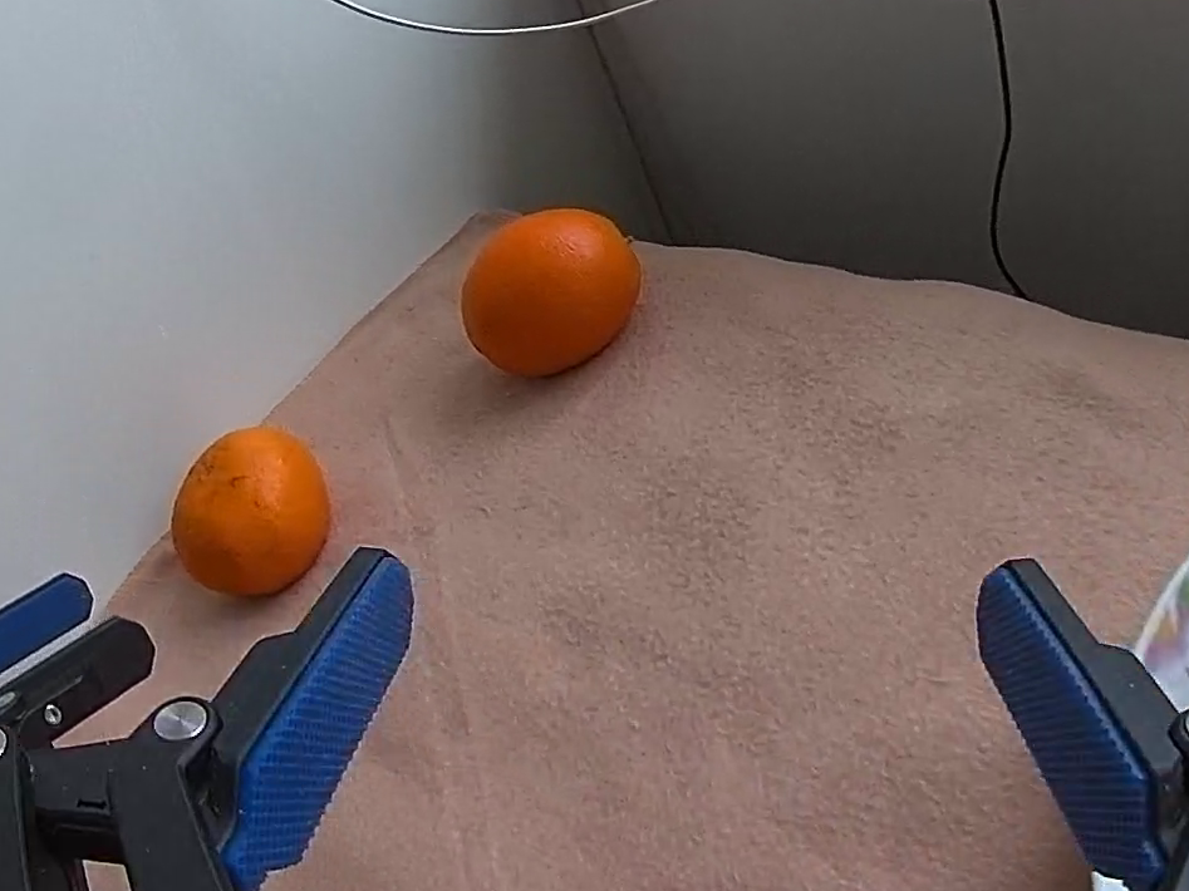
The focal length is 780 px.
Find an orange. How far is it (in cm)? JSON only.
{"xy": [554, 288], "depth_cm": 29.5}
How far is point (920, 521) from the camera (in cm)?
22.0
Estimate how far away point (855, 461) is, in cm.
24.3
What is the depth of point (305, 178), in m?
0.34
